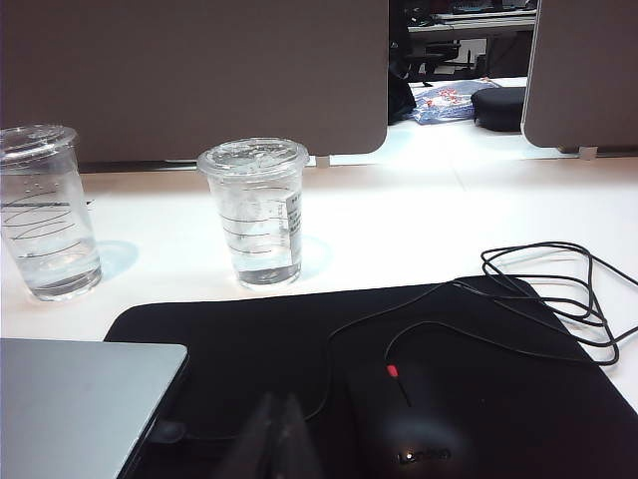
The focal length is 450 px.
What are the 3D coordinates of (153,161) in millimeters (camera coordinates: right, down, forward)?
(-284, -127, 753)

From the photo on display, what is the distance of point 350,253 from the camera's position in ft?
1.564

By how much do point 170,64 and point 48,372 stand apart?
1.608ft

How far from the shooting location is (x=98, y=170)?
0.767m

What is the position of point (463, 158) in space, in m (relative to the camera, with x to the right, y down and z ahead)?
(0.223, -0.129, 0.732)

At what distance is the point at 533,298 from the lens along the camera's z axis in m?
0.379

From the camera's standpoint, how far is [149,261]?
484 mm

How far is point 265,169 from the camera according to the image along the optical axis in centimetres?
36.7

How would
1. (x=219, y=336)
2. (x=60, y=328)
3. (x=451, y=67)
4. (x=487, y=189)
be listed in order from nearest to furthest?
(x=219, y=336) → (x=60, y=328) → (x=487, y=189) → (x=451, y=67)

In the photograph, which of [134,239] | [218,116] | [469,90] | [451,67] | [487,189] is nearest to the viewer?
[134,239]

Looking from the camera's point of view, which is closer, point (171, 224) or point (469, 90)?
point (171, 224)

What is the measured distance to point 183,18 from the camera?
62.4 centimetres

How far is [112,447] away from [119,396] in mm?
38

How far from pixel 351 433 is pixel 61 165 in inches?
12.61

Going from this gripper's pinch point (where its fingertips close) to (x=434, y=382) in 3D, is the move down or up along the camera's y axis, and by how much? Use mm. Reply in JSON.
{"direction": "down", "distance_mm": 52}

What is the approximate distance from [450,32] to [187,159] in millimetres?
2880

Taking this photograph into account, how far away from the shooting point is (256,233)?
15.52 inches

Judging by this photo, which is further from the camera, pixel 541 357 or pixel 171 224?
pixel 171 224

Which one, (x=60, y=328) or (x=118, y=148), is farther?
(x=118, y=148)

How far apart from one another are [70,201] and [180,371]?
0.668 ft

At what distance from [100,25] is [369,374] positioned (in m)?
0.620

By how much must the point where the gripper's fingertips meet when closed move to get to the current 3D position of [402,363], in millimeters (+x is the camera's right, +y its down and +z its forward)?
(60, 45, 203)

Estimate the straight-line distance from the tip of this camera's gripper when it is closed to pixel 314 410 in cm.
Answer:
20.8

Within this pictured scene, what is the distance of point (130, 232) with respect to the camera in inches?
21.73

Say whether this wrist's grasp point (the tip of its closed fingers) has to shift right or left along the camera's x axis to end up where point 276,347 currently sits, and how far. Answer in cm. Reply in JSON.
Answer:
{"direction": "left", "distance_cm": 2.8}

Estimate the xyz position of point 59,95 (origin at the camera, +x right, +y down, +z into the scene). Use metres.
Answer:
(-0.403, -0.216, 0.691)

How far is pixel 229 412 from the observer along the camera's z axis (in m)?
0.292
